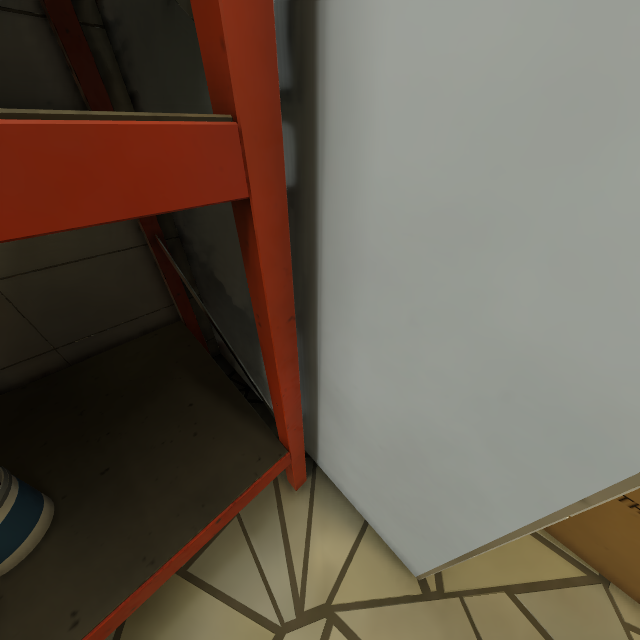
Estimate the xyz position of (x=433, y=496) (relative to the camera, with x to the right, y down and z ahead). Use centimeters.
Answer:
(16.8, 26.1, 36.2)

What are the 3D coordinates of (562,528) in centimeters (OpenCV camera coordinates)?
(57.3, 49.2, 57.8)

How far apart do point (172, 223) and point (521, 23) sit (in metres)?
0.816

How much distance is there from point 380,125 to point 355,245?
0.102 metres

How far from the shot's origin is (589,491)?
198 mm

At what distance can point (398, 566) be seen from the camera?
0.565 metres

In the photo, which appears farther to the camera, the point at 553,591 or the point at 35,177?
the point at 553,591

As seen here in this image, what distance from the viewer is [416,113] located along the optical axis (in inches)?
6.80

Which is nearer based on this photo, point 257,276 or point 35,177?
point 35,177

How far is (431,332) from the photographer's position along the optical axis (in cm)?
24.2

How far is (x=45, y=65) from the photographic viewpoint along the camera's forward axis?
1.513 feet

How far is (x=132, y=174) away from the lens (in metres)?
0.151

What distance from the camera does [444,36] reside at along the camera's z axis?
14.6 cm

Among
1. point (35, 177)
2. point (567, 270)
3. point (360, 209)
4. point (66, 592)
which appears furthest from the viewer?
point (66, 592)

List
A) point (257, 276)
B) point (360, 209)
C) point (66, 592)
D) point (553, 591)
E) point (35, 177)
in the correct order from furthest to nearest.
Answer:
point (553, 591) → point (66, 592) → point (257, 276) → point (360, 209) → point (35, 177)

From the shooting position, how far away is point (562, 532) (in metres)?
0.582

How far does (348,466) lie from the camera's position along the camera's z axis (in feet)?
1.827

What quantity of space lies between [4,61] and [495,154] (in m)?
0.804

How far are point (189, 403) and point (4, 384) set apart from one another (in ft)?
1.602

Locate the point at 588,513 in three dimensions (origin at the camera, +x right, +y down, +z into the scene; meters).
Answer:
(0.568, 0.410, 0.518)

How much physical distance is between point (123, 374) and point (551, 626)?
113.5cm

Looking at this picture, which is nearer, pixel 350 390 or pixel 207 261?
pixel 350 390

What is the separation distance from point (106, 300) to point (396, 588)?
3.355ft
